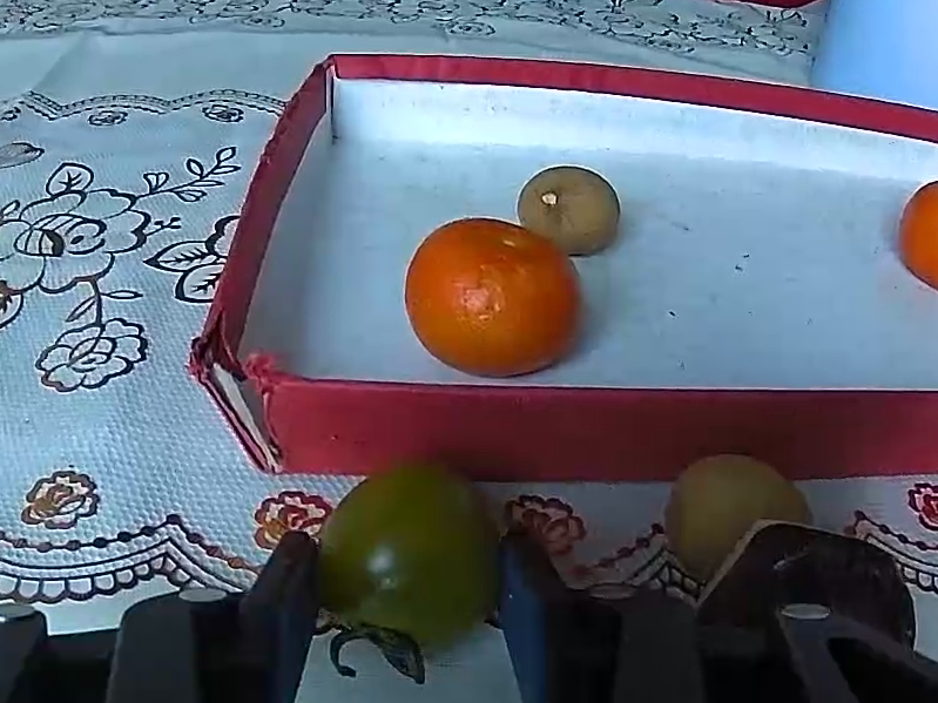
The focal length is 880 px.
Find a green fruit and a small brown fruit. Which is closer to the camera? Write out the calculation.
Green fruit: pixel (405, 549), depth ≈ 14.3 cm
Small brown fruit: pixel (568, 205), depth ≈ 26.5 cm
Compare the depths: 14.3 < 26.5
Closer: green fruit
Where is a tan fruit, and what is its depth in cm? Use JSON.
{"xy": [719, 497], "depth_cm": 16.5}
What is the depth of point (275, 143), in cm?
26.1
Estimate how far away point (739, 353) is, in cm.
24.1
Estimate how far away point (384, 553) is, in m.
0.14
